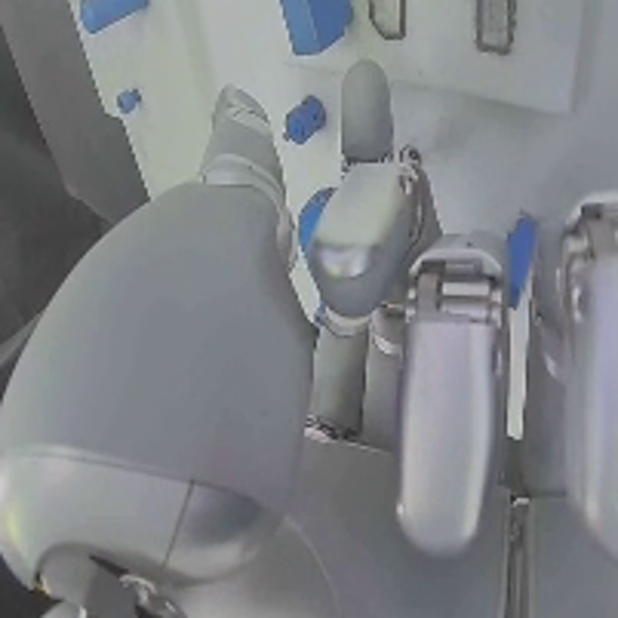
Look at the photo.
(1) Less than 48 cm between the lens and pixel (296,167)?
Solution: yes
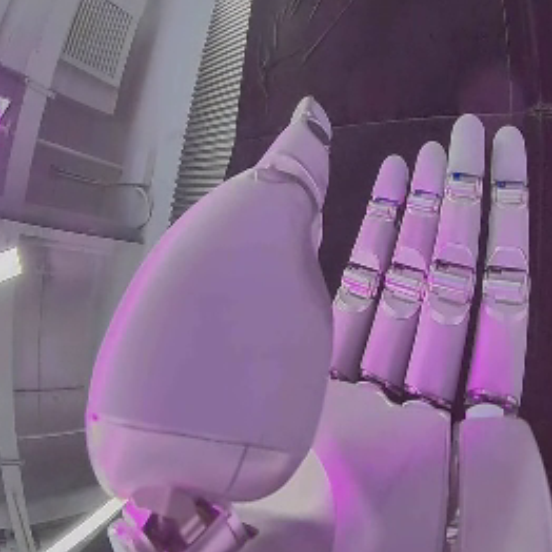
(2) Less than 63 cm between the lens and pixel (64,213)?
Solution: no
